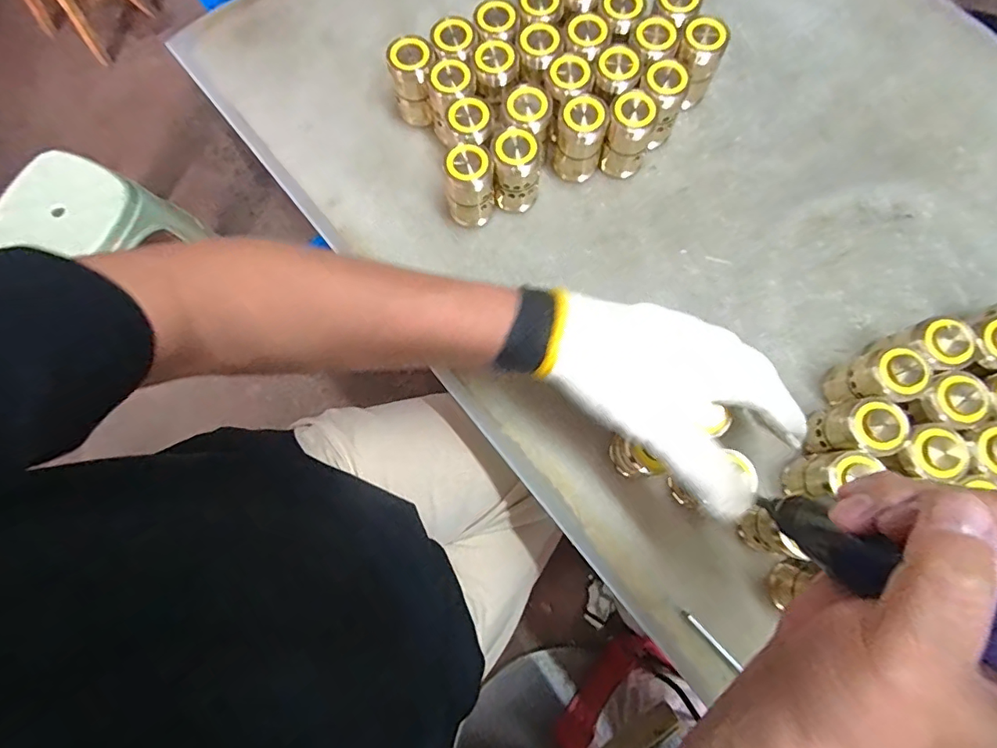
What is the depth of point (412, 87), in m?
0.422
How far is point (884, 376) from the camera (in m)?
0.353
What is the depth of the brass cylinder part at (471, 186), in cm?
41.5
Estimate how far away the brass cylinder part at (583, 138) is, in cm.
42.3
